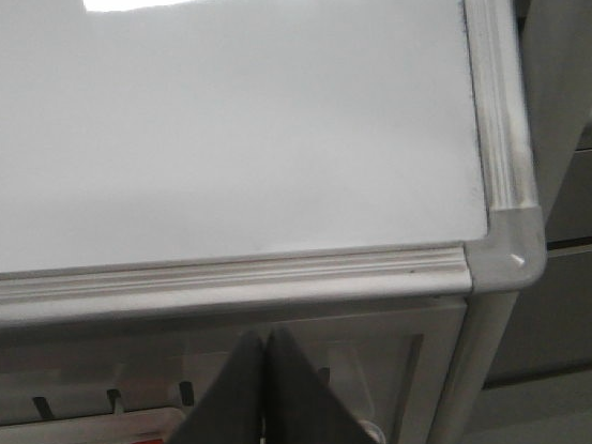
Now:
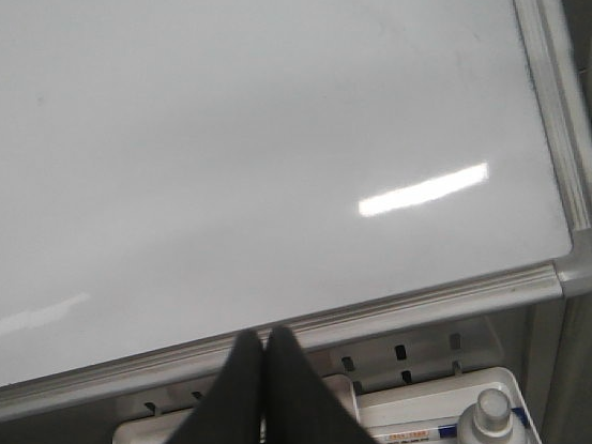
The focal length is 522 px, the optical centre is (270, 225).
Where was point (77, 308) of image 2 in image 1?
out of view
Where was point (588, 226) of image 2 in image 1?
[509, 205]
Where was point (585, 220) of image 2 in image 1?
[506, 198]
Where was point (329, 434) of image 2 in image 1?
on the gripper
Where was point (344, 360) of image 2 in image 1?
[182, 386]
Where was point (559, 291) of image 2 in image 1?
[467, 281]
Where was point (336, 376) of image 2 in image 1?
[166, 409]
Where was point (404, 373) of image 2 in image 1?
hidden
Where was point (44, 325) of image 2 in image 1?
out of view
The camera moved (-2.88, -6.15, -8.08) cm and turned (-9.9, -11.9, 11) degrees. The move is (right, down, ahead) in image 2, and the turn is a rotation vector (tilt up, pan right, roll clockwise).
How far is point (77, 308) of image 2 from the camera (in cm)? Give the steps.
Match in image 1: out of view, so can't triangulate
Depth ≈ 30.5 cm
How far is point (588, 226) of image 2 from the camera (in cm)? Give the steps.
Match in image 1: (509, 205)
Lens distortion: small
With the camera's turn undone = (509, 205) rotated by (9.9, 11.9, -11) degrees = (647, 40)
Disparity in y = 40 - 226 = -186 px
Pixels from centre = 40 - 225 = -185 px
Depth = (focal length × move down - pixels from centre × move ahead) / disparity = (522 × (-6.15) - (-185) × (-8.08)) / (-186) = (-3210.3 - 1494.8) / (-186) = -4705.1 / (-186) = 25.3 cm
